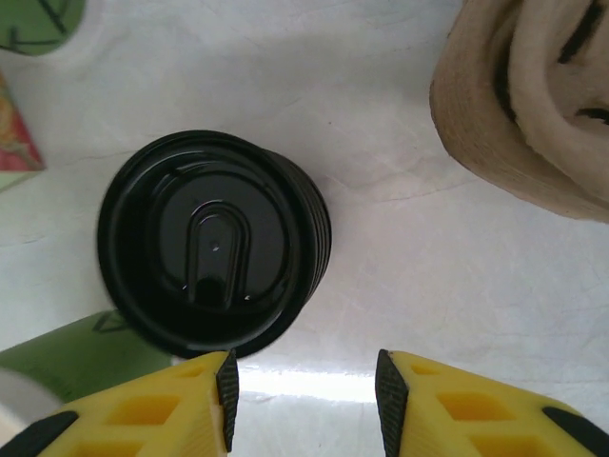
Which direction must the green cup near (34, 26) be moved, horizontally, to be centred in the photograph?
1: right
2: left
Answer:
1: right
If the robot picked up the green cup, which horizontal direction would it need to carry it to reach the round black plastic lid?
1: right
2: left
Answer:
1: right
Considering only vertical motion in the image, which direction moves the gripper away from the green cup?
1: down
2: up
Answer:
1: down
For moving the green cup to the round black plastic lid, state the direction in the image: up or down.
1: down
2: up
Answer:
1: down
